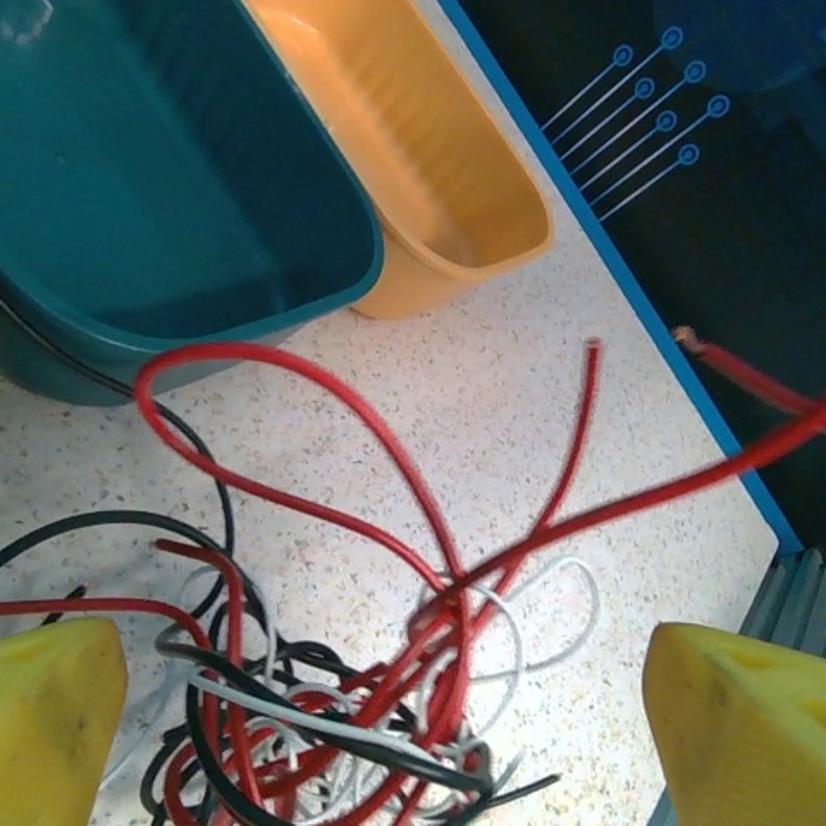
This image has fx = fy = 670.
What distance is the orange tray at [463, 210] from the robot's fingertips? In cm, please. A rough figure will do. Answer in a sentence.
The gap between the jaw tips and the orange tray is about 38cm.

In a straight line, how far is the teal bin at [138, 179] from the fingertips? In cm, please. A rough figure will do. Answer in a sentence.
The teal bin at [138, 179] is located 27cm from the end effector's fingertips.

